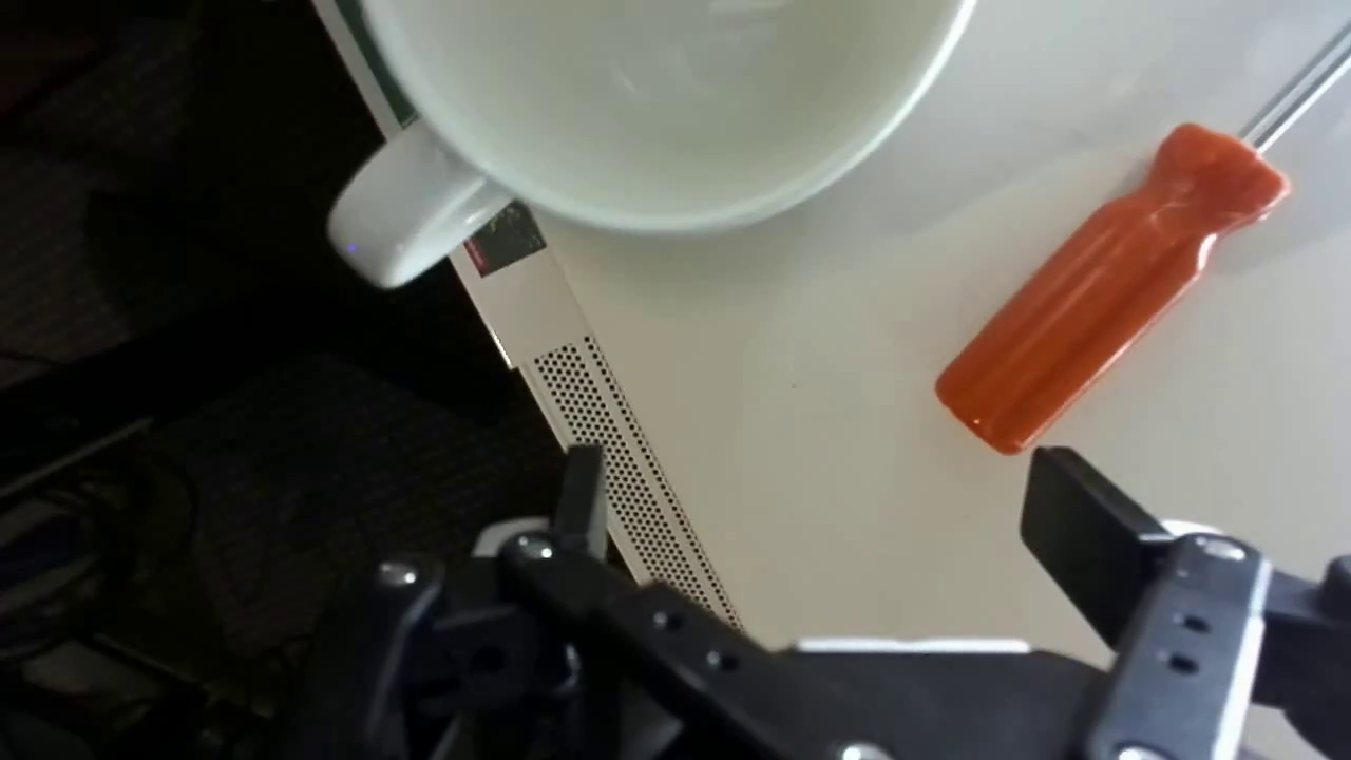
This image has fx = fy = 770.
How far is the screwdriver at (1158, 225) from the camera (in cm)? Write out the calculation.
True size ≈ 2.4 cm
Opposite edges: (1128, 194), (1202, 270)
Size in the image = √((1202 - 1128)² + (270 - 194)²) = 106 px
Depth = focal length × true size / size in the image = 770 × 2.4 / 106 = 17.4 cm
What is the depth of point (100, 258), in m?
1.147
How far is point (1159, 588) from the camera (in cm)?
9.8
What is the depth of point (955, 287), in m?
0.216
